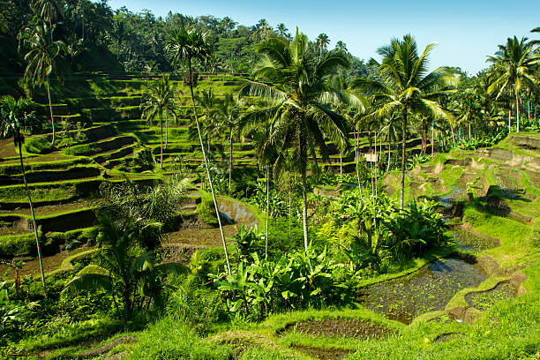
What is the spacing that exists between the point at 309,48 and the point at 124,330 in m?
11.5

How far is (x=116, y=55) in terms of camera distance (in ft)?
258

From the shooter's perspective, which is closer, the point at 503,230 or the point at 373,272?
the point at 373,272

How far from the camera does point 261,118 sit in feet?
41.4

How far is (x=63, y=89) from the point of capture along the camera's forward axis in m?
46.0

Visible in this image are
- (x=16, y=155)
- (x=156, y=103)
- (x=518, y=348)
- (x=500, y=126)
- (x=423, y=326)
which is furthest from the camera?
(x=500, y=126)

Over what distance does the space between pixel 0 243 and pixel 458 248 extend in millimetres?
23532

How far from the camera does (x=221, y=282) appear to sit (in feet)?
36.0

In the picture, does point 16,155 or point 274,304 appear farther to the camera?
point 16,155

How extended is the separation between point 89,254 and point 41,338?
25.8ft

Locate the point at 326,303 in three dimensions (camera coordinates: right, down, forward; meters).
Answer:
(2.04, 4.52, 12.11)

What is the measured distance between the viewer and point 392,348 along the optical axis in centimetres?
747

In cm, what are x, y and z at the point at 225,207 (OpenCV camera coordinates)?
(-357, 223, 2659)

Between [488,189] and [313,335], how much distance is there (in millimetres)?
18907

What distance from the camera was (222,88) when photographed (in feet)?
198

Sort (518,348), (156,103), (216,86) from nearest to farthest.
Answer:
(518,348)
(156,103)
(216,86)

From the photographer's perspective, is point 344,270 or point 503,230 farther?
point 503,230

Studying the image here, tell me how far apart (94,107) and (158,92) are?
14914mm

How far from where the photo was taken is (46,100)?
41.1 m

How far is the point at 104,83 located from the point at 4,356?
5394cm

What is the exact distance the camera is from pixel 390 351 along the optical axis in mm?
7273

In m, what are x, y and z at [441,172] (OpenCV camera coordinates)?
(17.21, -0.75, 33.28)

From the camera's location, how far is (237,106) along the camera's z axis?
30625 mm
